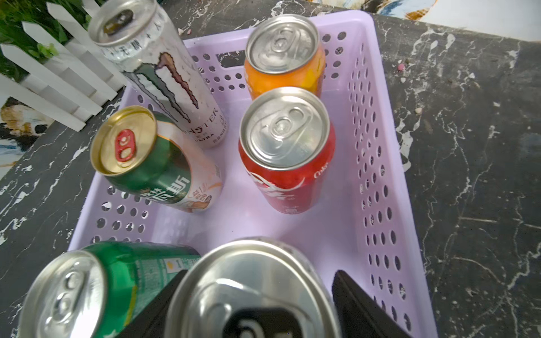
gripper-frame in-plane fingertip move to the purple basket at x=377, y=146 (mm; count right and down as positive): (91, -37)
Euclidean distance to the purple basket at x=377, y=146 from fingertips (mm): 128
